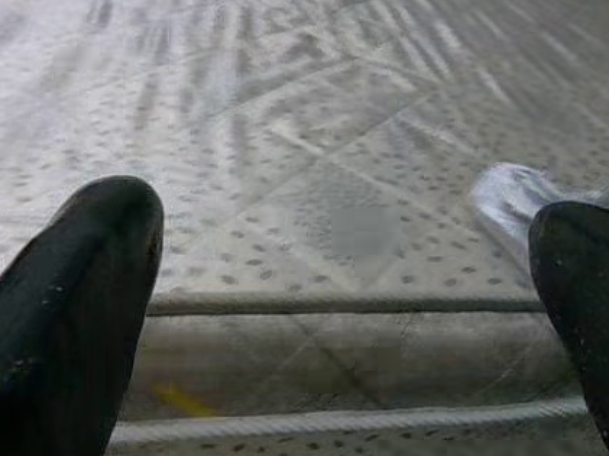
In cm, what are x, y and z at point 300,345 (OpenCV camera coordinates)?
(-0.2, 6.3, 32.6)

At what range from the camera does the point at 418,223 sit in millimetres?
395

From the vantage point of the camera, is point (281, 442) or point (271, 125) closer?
point (281, 442)

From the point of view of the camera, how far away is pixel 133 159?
0.41 metres

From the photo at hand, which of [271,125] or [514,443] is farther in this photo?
[271,125]

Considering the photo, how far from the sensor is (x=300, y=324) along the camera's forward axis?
0.33 meters

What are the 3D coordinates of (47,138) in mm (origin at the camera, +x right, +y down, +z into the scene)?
(-184, -64, 418)

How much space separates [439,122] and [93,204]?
0.46 metres

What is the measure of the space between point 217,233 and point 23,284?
298 mm

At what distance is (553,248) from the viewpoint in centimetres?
9.6

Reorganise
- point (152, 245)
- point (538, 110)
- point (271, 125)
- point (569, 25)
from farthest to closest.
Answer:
1. point (569, 25)
2. point (538, 110)
3. point (271, 125)
4. point (152, 245)

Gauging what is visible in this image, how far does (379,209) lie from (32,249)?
1.114ft

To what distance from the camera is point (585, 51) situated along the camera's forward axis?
71.0 centimetres

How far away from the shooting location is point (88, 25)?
1.880 ft

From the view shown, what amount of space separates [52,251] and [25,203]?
1.064ft

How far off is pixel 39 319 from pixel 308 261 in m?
0.30

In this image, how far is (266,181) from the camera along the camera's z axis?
0.41m

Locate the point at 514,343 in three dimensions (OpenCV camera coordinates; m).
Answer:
(0.123, 0.068, 0.349)

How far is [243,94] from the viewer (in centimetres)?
50.2

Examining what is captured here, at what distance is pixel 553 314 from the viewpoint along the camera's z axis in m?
0.10

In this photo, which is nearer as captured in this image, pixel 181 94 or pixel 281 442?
pixel 281 442

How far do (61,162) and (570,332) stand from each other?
0.38 metres

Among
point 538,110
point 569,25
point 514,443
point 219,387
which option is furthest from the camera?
point 569,25
